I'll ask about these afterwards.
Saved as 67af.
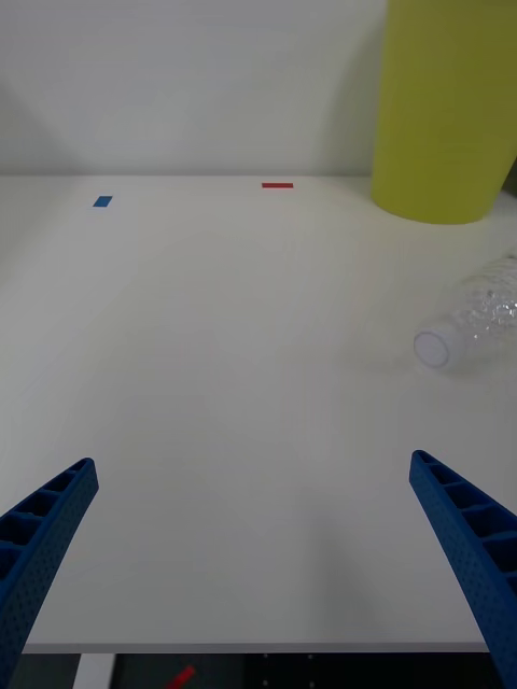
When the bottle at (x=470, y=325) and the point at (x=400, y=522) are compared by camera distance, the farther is the bottle at (x=470, y=325).
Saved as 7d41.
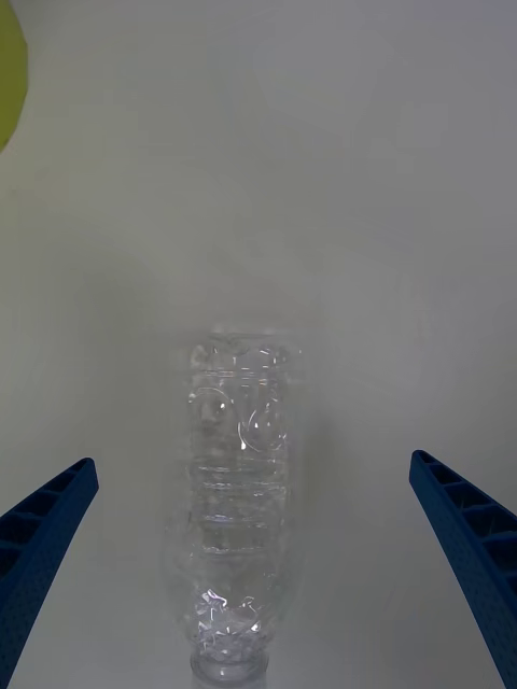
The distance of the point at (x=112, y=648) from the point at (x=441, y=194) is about twenty-nine centimetres.
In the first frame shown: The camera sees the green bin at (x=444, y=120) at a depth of forty-four centimetres.
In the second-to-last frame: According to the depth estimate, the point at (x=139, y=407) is thirty-one centimetres from the camera.
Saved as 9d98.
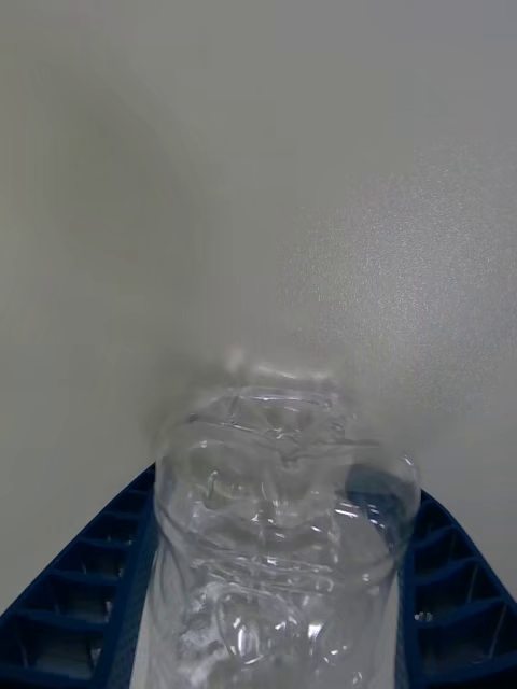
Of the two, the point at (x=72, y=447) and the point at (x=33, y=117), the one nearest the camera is the point at (x=33, y=117).
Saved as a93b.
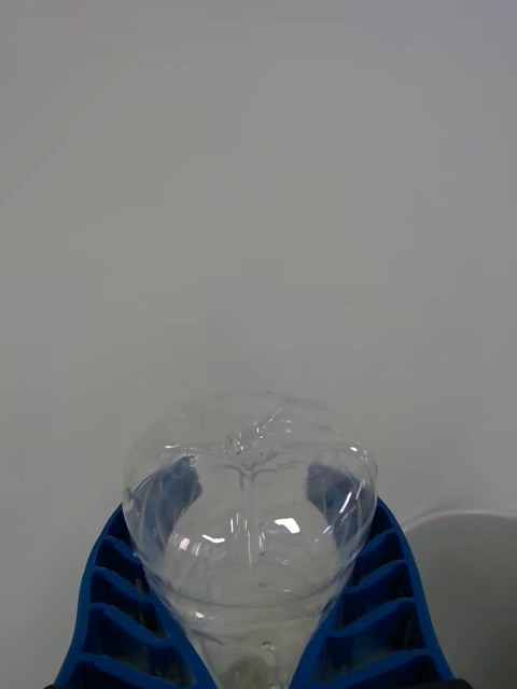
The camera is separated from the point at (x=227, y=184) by twenty-four centimetres.
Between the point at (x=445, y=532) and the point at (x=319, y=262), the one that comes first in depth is the point at (x=319, y=262).
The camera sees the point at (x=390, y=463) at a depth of thirty-five centimetres.
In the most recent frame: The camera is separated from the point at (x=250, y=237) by twenty-five centimetres.
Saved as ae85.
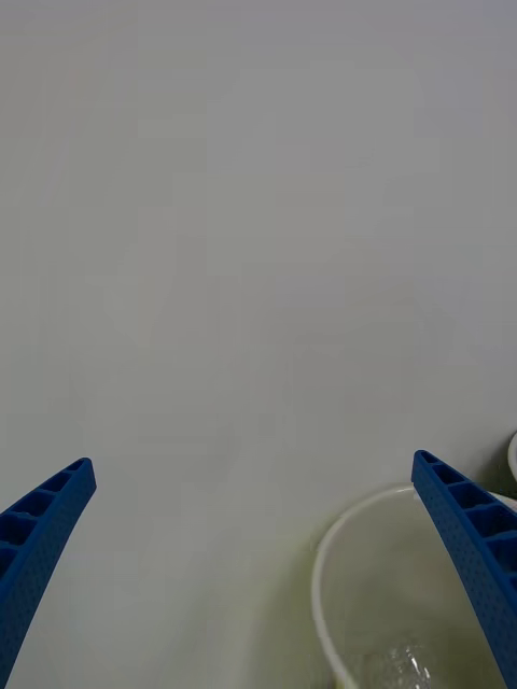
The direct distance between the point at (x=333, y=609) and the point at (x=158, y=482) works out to nineteen centimetres.
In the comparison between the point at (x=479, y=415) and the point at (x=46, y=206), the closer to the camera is the point at (x=46, y=206).
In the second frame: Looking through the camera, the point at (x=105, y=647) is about twenty-two centimetres away.
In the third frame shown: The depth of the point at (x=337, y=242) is twelve centimetres.
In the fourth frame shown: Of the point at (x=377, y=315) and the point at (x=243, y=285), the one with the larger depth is the point at (x=377, y=315).
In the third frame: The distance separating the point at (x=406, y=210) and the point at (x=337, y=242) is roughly two centimetres.
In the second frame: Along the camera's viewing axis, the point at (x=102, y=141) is twenty-three centimetres out.
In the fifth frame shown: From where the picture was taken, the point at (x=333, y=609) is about thirty-four centimetres away.
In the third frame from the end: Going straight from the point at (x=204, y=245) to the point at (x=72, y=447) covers eight centimetres.
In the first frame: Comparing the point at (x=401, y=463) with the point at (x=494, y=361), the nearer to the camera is the point at (x=401, y=463).
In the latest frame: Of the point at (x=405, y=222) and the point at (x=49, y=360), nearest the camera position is the point at (x=49, y=360).
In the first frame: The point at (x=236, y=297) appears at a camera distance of forty-one centimetres.
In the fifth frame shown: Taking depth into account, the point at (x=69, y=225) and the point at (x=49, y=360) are seven centimetres apart.
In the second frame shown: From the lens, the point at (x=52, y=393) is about twenty-three centimetres away.
